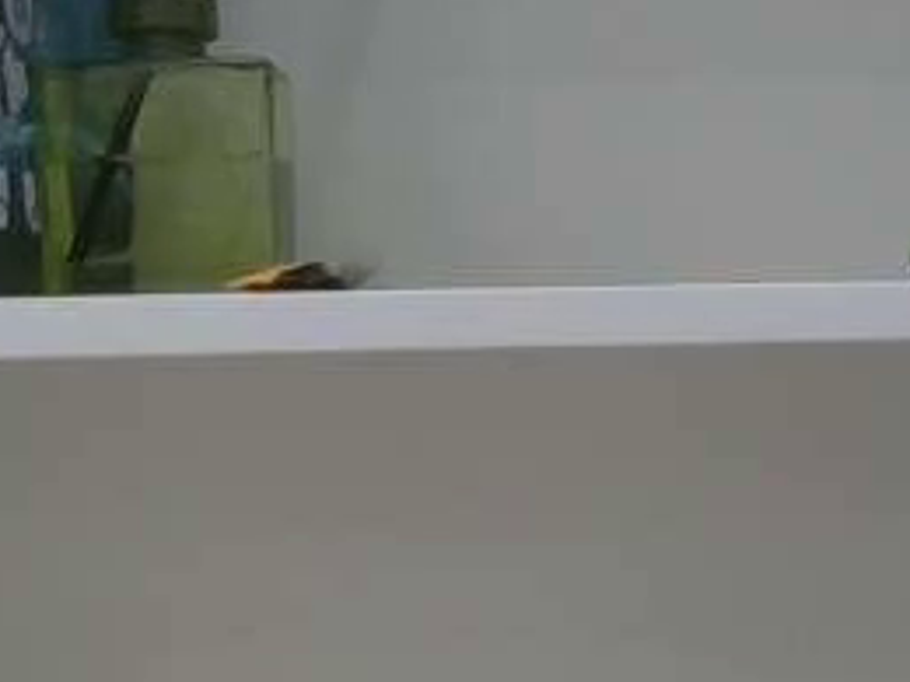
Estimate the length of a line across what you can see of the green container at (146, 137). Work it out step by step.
True size ≈ 9.2 cm
Endpoints: (39, 143), (287, 131)
Size in pixels = √((287 − 39)² + (143 − 131)²) = 248 px
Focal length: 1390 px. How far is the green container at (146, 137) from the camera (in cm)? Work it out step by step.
Distance = focal length × true size / size in pixels = 1390 × 9.2 / 248 = 51.6 cm
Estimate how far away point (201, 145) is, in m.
0.52
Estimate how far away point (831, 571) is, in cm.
68.3
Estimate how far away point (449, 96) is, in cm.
64.7
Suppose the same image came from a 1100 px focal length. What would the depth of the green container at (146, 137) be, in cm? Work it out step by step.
Distance = focal length × true size / size in pixels = 1100 × 9.2 / 248 = 40.8 cm
